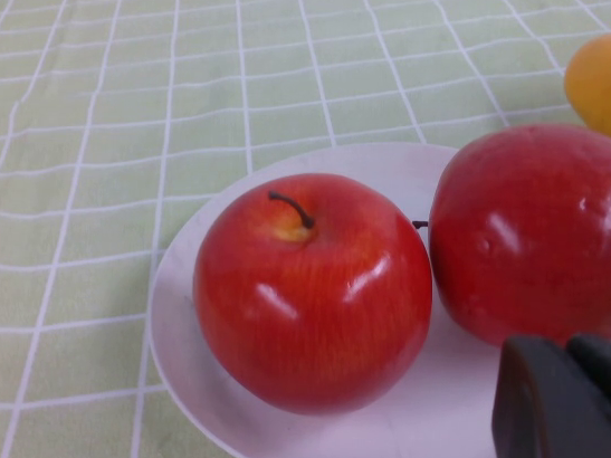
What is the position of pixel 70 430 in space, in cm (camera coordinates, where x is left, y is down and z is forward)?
(8.7, 7.5, 25.0)

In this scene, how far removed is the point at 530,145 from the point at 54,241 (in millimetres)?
227

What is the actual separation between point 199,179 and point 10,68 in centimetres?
21.0

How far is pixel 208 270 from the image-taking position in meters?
0.215

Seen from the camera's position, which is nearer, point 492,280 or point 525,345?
point 525,345

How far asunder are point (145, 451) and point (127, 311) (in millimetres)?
72

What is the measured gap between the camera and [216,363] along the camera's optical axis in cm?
26.3

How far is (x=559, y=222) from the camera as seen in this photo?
8.25 inches

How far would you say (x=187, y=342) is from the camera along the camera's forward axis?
0.873 ft

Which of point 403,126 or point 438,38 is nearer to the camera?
point 403,126

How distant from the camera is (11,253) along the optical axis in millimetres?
329

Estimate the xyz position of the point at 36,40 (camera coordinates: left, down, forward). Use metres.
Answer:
(0.202, -0.142, 0.511)

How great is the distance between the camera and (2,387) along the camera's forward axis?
0.268 m

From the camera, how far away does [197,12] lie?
0.527 metres

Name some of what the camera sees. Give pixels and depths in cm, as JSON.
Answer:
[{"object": "worktop", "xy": [75, 133], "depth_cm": 40.8}]

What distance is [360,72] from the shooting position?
437mm

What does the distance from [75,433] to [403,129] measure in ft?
0.771

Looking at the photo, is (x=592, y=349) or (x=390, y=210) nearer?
(x=592, y=349)
